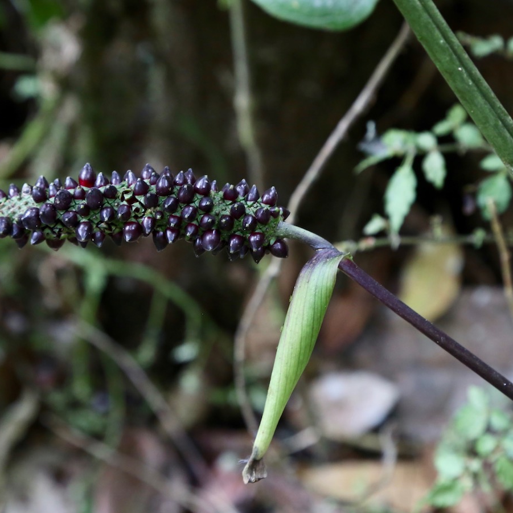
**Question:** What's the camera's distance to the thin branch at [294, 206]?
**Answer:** approximately 14.4 inches

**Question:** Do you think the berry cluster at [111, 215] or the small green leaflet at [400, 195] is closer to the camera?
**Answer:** the berry cluster

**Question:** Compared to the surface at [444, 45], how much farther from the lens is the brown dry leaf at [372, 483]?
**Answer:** approximately 9.6 inches

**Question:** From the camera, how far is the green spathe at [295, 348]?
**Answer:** approximately 9.2 inches

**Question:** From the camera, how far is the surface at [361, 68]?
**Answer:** approximately 20.8 inches

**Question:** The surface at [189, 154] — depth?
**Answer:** approximately 21.0 inches

